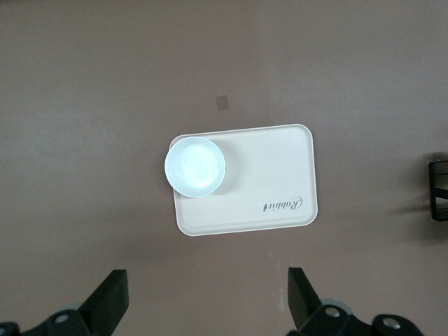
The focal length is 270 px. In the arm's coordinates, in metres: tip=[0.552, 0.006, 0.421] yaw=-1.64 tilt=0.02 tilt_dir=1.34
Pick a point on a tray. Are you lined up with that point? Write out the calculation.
Tray: at (274, 176)
Going straight down, the gripper lands at: (225, 183)
Offset right in the picture ≈ 0.104 m
Offset up in the picture ≈ 0.013 m
Picture right, in the arm's axes = (cos(yaw), sin(yaw)) = (cos(-1.64), sin(-1.64)) = (-0.069, -0.998)
Picture up, in the arm's axes = (-sin(yaw), cos(yaw)) = (0.998, -0.069)
Move = offset right * picture right + offset up * picture up = 0.104 * (-0.069, -0.998) + 0.013 * (0.998, -0.069) = (0.006, -0.105) m
Target = tip + move = (0.552, 0.006) + (0.006, -0.105) = (0.558, -0.099) m
Distance to move = sqrt(0.006^2 + (-0.105)^2) = 0.105 m
Lined up (within 0.02 m)? 0.105 >= 0.02, so no
